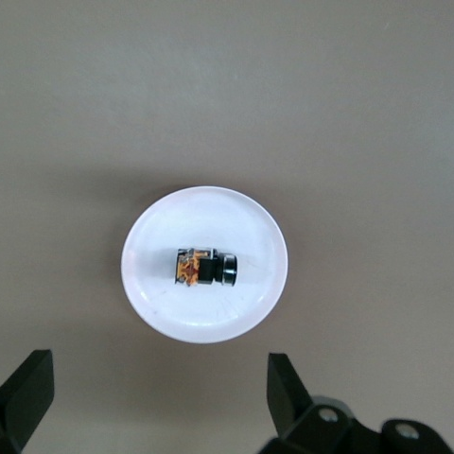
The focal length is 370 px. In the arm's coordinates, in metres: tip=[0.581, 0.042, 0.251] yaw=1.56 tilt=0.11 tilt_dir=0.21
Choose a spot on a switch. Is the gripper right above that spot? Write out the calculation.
Switch: pixel (204, 269)
Spot straight below the gripper: (170, 231)
Offset right in the picture: about 0.037 m
Offset up in the picture: about -0.037 m
Picture right, in the arm's axes = (cos(yaw), sin(yaw)) = (cos(1.56), sin(1.56)) = (0.011, 1.000)
Picture up, in the arm's axes = (-sin(yaw), cos(yaw)) = (-1.000, 0.011)
Move = offset right * picture right + offset up * picture up = 0.037 * (0.011, 1.000) + (-0.037) * (-1.000, 0.011) = (0.037, 0.037) m
Goal = tip + move = (0.581, 0.042) + (0.037, 0.037) = (0.618, 0.079) m
Length of the move = sqrt(0.037^2 + 0.037^2) = 0.052 m
Lined up (within 0.02 m)? 0.052 >= 0.02, so no
